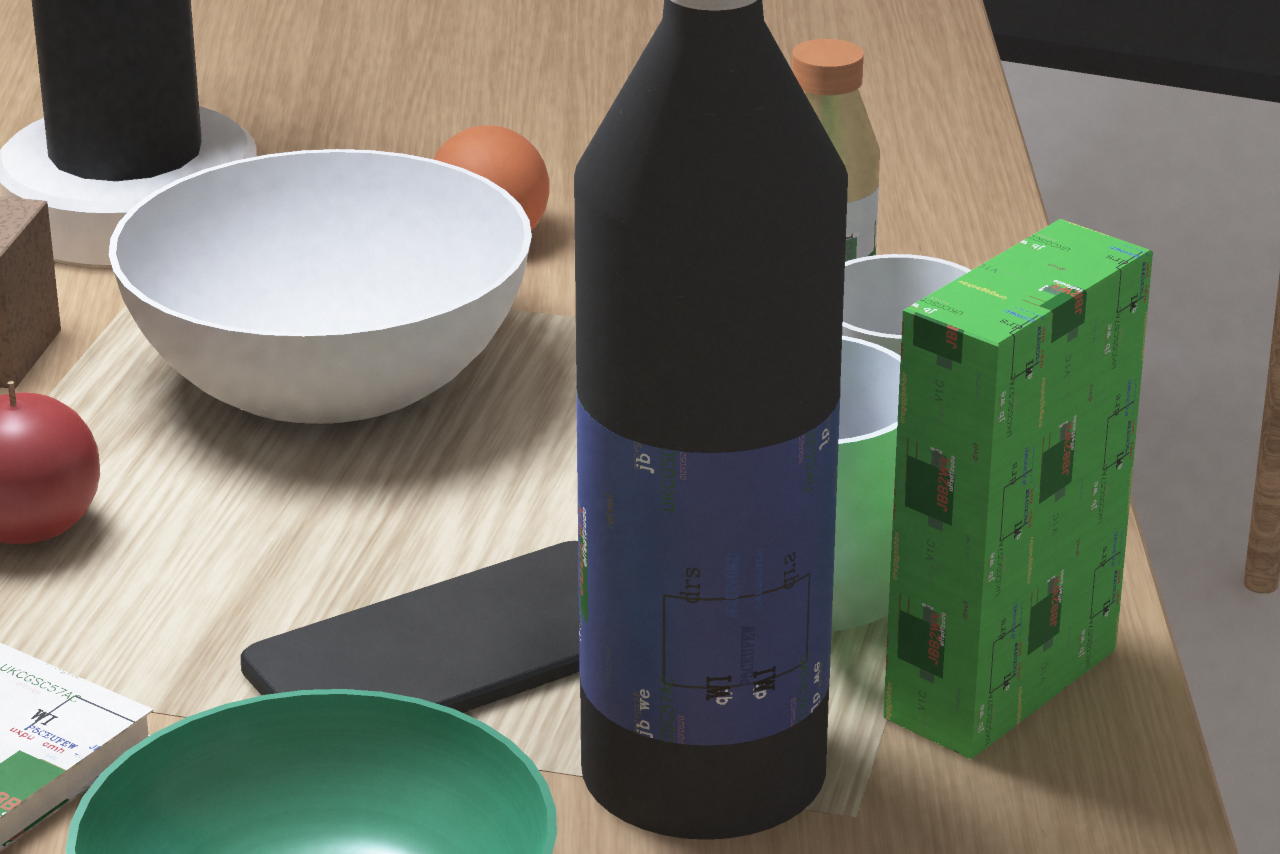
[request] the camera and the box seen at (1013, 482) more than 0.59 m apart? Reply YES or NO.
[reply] YES
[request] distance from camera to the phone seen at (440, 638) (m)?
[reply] around 1.15 m
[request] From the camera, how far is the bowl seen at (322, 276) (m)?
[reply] around 1.39 m
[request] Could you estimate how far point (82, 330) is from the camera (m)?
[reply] around 1.39 m
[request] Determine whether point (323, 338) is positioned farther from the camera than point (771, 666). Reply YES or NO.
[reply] YES
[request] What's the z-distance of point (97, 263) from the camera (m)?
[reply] around 1.43 m
